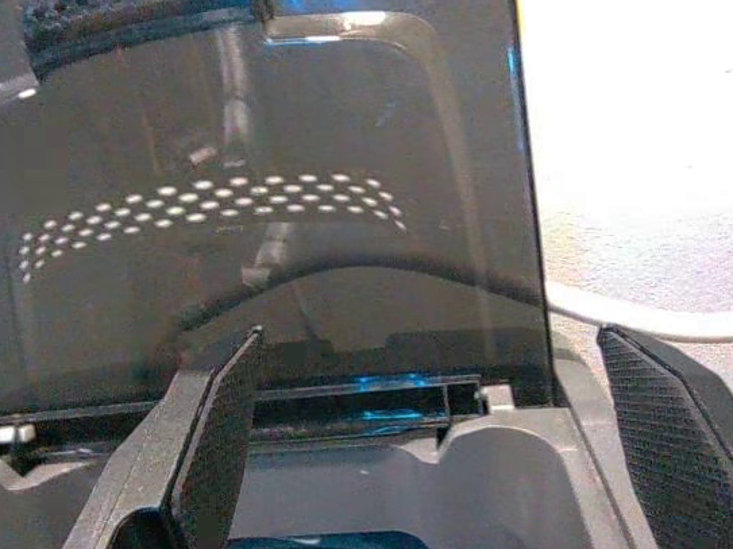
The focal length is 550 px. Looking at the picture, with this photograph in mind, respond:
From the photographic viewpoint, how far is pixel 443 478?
309mm

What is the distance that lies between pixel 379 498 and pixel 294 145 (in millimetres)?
222

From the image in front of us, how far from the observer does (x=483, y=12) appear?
11.39 inches

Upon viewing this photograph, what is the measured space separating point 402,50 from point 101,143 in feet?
0.670

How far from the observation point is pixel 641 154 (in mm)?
455

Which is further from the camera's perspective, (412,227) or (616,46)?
(616,46)

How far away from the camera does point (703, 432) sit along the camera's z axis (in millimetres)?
75

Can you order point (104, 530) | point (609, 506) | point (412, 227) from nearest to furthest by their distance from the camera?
1. point (104, 530)
2. point (609, 506)
3. point (412, 227)

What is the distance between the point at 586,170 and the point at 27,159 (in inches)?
16.91

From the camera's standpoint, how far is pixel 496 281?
1.042 ft

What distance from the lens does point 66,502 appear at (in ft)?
1.244

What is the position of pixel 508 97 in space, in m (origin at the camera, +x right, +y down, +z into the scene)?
(0.077, -0.096, 0.296)

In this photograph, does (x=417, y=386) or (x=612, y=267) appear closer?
(x=417, y=386)

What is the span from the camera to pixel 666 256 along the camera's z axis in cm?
47.4

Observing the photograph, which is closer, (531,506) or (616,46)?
(531,506)

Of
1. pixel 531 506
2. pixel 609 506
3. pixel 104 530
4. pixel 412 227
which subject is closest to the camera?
pixel 104 530

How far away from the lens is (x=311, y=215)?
338mm

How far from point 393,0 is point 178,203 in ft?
0.595

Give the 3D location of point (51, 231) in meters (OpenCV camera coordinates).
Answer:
(-0.218, -0.030, 0.378)

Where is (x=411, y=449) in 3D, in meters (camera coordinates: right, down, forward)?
(0.026, 0.101, 0.315)

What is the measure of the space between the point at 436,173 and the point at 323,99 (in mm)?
80

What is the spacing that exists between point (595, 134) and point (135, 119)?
35.9 cm

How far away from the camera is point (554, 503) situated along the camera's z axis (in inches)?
10.39
